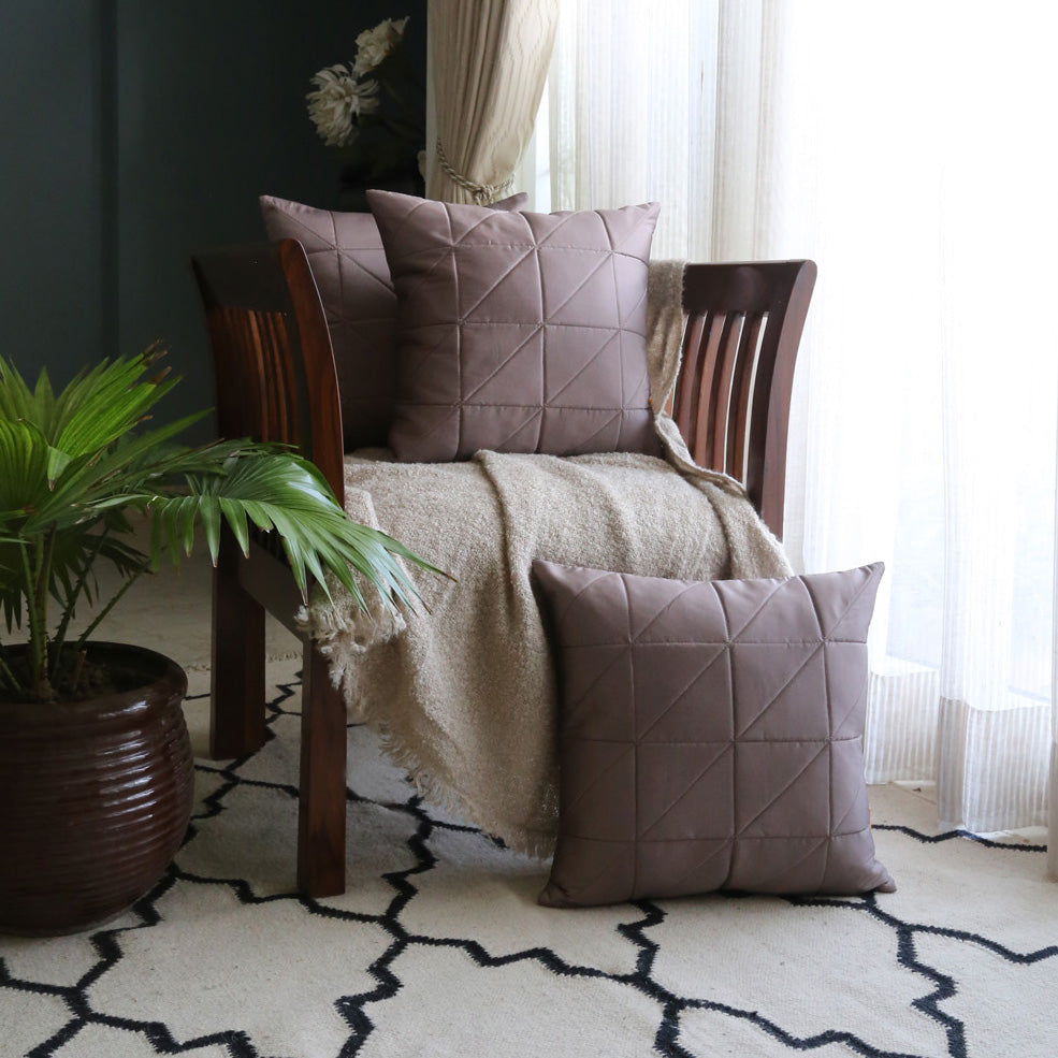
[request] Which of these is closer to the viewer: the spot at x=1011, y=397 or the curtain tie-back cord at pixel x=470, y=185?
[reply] The spot at x=1011, y=397 is nearer the lens.
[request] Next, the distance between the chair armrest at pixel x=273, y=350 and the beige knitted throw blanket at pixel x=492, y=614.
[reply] Somewhere around 47.5 cm.
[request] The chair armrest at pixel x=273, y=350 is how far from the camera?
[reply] I'd say 252.4 cm.
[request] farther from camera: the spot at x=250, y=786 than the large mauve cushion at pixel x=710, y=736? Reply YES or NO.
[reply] YES
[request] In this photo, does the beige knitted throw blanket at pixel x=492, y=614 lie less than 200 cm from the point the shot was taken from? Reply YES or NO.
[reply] NO
